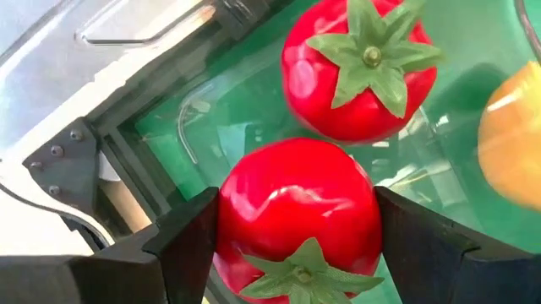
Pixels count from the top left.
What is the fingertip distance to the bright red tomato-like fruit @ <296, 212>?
Approx. 2.5 cm.
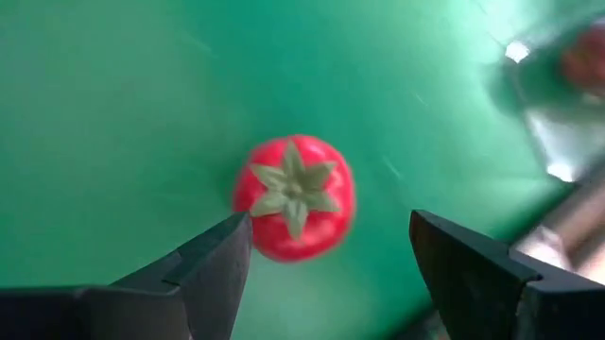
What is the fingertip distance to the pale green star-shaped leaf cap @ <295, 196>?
Approx. 3.4 cm.
